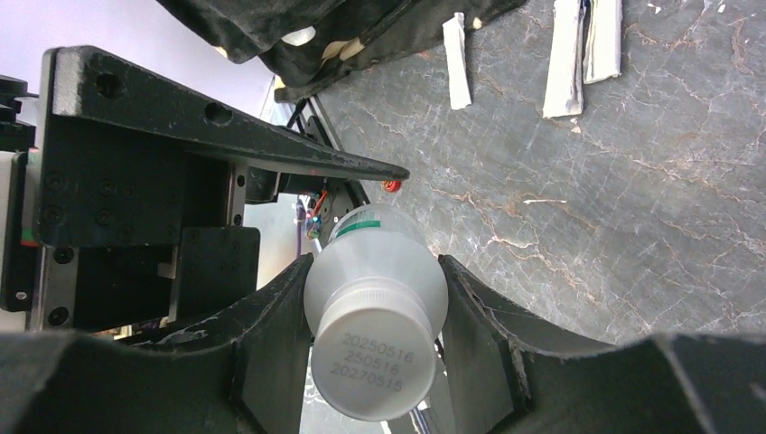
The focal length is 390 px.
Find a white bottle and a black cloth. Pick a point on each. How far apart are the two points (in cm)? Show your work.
White bottle: pixel (376, 282), depth ≈ 10.1 cm
Black cloth: pixel (243, 26), depth ≈ 40.1 cm
Offset in the image plane ≈ 25.6 cm
Depth offset = 40.1 - 10.1 = 30.0 cm
Total distance = √(offset in the image plane² + depth offset²) = √(25.6² + 30.0²) = 39.4 cm
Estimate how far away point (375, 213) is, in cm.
15.6
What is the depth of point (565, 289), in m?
0.27
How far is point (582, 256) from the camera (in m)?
0.26
